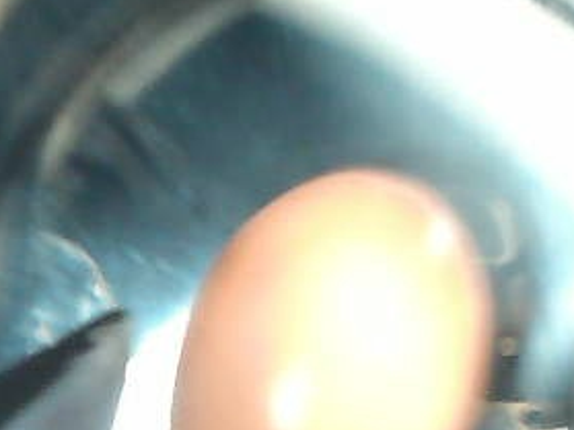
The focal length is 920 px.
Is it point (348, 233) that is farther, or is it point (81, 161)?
point (81, 161)

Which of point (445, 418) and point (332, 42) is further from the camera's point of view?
point (332, 42)

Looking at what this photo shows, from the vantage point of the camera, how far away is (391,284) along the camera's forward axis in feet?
0.402

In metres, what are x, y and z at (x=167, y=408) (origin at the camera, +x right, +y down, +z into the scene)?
(-0.017, 0.028, 0.140)

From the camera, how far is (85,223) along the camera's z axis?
17.6 cm

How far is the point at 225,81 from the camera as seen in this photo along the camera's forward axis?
0.566 feet

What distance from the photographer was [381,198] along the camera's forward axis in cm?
13.2

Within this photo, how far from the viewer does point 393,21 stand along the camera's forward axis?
16.9cm

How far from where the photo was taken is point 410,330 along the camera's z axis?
12.2 cm

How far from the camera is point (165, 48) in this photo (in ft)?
0.571

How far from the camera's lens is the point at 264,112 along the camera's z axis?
0.172m

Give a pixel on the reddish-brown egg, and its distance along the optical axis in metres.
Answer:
(336, 373), 0.119 metres

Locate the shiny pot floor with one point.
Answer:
[552,159]

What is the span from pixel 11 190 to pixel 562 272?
0.331ft

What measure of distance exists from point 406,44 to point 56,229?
0.238ft

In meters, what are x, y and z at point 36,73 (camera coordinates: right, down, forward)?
(-0.043, -0.025, 0.167)

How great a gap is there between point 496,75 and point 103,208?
0.076 m

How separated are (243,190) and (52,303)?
4.0cm
